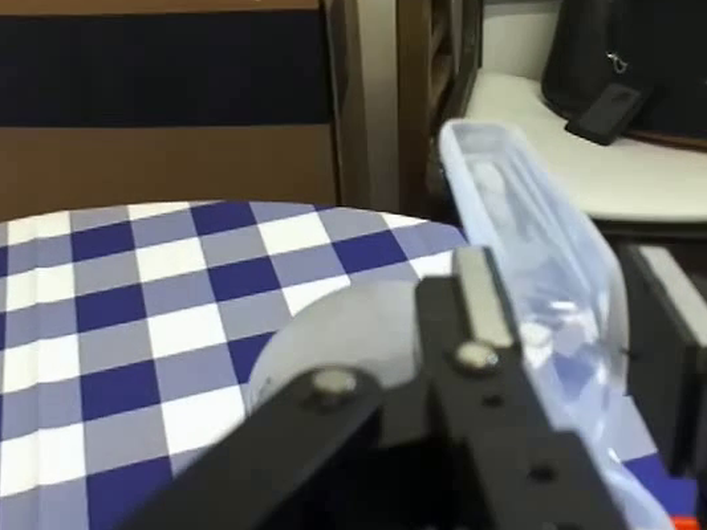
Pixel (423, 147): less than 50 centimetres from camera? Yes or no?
No.

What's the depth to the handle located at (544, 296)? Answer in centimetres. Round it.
17

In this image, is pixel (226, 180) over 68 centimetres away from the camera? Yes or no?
Yes.

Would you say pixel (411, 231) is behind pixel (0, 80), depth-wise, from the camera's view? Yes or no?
No.

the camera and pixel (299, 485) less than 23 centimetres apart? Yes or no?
Yes.

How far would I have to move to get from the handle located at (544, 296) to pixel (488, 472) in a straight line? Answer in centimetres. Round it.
8

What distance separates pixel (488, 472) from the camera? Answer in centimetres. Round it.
10

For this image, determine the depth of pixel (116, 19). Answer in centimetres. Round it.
116

